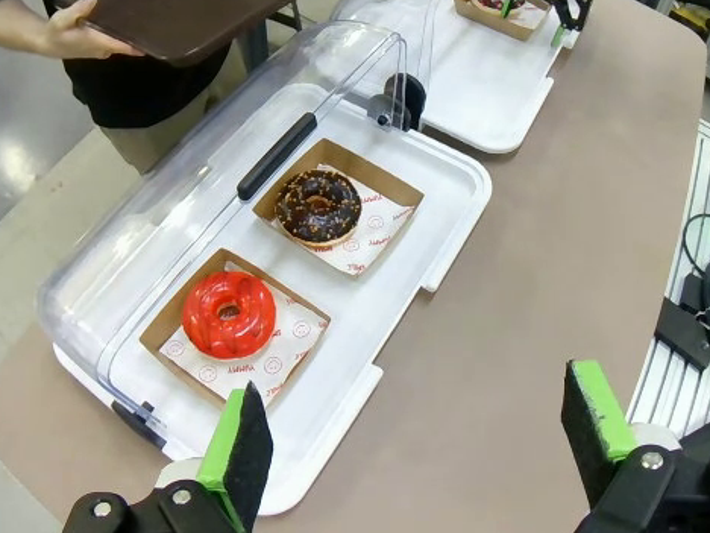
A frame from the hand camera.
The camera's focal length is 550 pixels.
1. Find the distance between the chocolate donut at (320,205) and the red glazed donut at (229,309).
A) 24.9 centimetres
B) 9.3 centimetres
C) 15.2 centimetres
C)
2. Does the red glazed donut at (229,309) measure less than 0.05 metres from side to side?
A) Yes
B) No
B)
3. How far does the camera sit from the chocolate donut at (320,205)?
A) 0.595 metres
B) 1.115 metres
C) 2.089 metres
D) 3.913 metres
A)
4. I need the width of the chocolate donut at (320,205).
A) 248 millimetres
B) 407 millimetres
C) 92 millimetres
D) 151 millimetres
C)
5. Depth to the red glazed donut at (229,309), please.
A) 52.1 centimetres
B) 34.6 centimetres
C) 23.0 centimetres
A)
